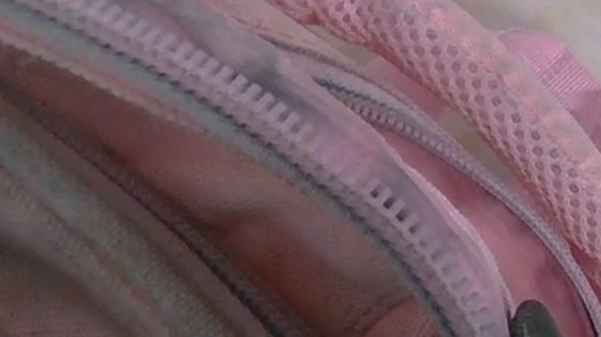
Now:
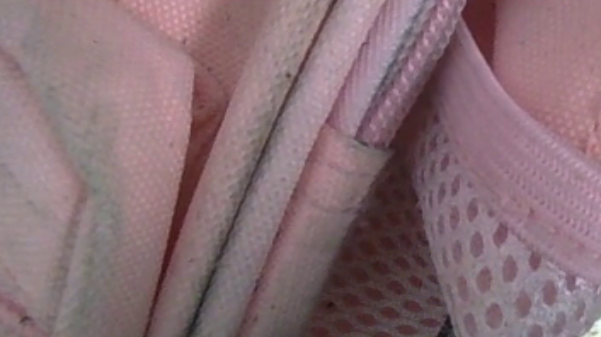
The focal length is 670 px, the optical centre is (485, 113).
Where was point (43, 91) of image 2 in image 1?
out of view
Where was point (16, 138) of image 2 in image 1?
out of view
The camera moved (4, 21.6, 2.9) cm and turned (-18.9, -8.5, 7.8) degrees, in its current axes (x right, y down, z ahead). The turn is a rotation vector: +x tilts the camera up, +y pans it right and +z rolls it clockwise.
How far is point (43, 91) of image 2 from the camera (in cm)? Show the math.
In image 1: out of view, so can't triangulate
Estimated depth: about 8.5 cm
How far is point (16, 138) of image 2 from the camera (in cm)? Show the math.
In image 1: out of view, so can't triangulate
Estimated depth: about 8.5 cm
